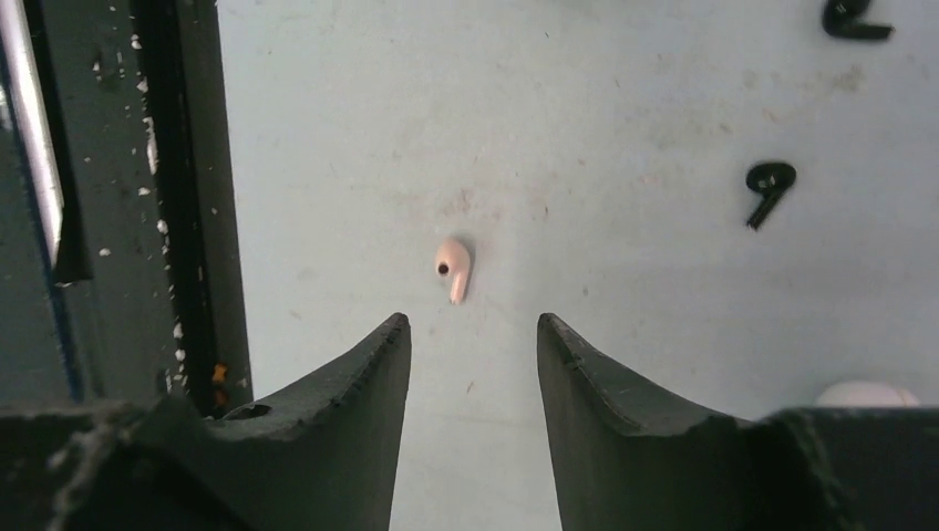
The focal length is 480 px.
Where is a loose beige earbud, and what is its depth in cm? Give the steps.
Pixel: (453, 267)
Edge pixels: (453, 237), (453, 303)
Span in pixels = 303 - 237 = 66 px
Physical span ≈ 3.2 cm
Distance from the camera = focal length × physical span / span in pixels = 480 × 3.2 / 66 = 23.3 cm
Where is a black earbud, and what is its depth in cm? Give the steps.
Pixel: (769, 188)
Edge pixels: (746, 177), (777, 201)
Span in pixels = √((777 - 746)² + (201 - 177)²) = 39 px
Physical span ≈ 1.7 cm
Distance from the camera = focal length × physical span / span in pixels = 480 × 1.7 / 39 = 20.9 cm
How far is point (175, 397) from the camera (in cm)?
24.9
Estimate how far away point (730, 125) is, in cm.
20.4
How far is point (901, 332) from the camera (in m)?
0.227
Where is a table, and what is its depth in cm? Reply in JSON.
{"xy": [664, 111], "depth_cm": 20.4}
